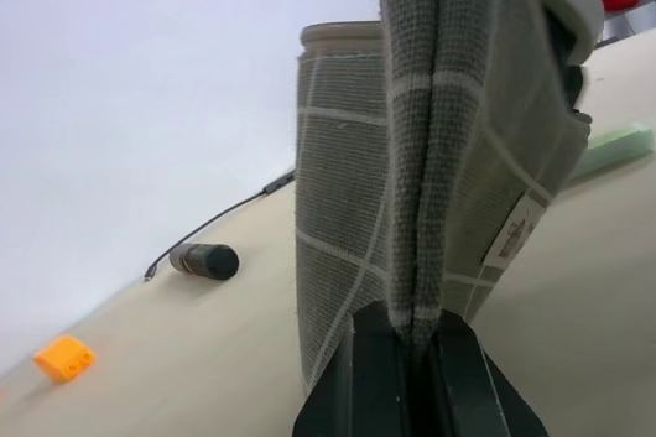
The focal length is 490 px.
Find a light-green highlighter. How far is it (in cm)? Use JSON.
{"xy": [613, 149], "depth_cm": 28.0}
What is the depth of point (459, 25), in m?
0.067
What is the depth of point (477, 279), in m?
0.141
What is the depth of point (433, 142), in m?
0.069
